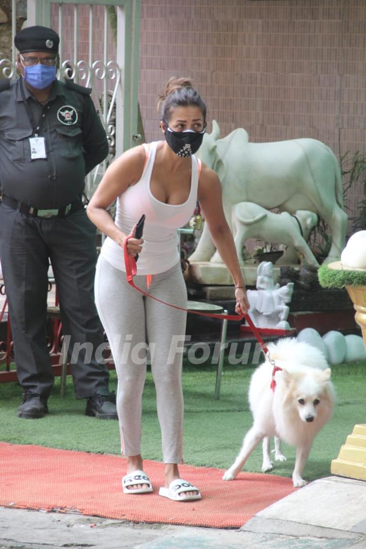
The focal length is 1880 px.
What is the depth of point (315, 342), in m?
13.98
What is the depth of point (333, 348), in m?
14.16
